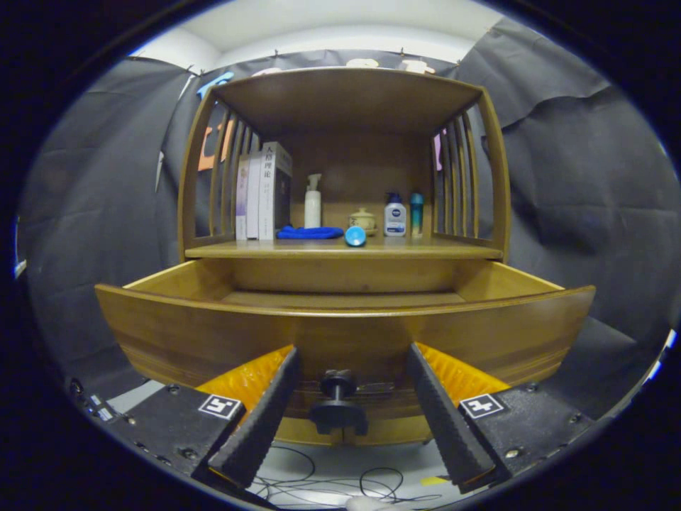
The distance between the lens and the point at 473,240 is 0.404 meters.
The point at 312,312 lies at roughly 0.139 meters from the camera.
The distance of the point at 473,240 from the point at 182,301 is about 0.477 meters.
The photo places the point at 250,133 at a depth of 0.523 meters.
Along the camera's viewing axis, the point at 396,169 is 0.628 meters out.
The z-distance from the camera to the point at 182,301 is 0.144 meters.
